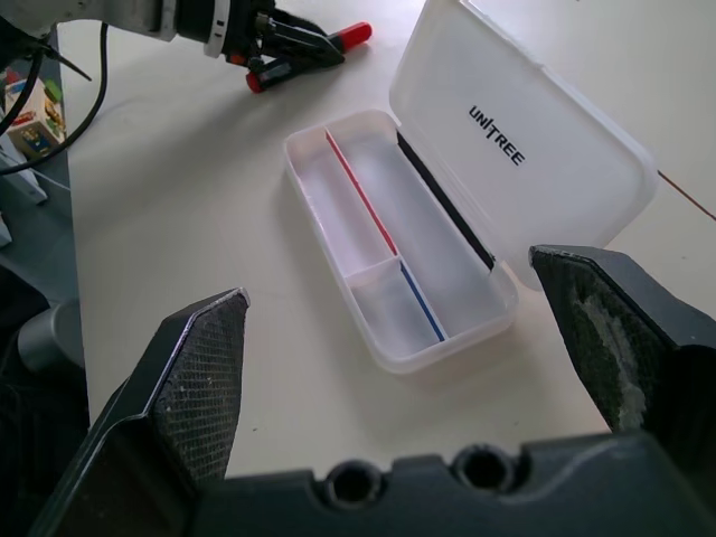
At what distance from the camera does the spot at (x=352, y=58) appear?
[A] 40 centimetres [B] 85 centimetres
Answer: A
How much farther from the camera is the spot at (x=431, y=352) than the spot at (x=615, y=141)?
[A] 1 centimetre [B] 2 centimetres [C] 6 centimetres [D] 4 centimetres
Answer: D
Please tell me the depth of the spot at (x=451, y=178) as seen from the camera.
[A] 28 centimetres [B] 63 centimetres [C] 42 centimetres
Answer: A
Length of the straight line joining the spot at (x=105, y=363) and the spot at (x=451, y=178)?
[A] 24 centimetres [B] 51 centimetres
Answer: A
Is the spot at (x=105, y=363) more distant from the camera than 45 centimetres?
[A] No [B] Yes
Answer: A
